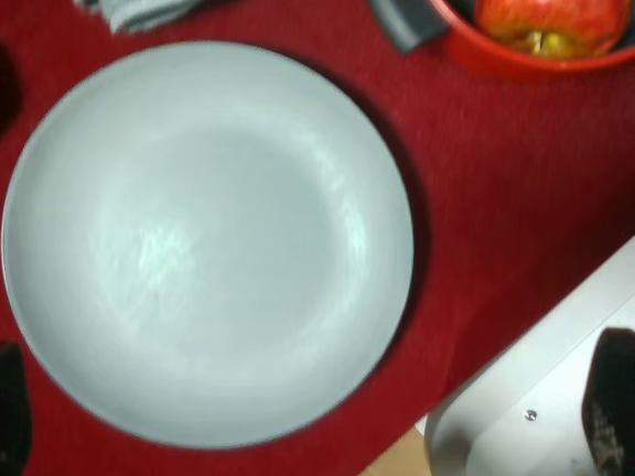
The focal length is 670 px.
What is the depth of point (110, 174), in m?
0.371
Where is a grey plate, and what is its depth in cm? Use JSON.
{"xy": [207, 223], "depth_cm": 37.2}
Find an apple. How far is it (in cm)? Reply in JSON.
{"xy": [558, 2], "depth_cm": 29.0}
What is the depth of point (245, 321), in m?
0.372
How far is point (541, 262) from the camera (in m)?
0.369
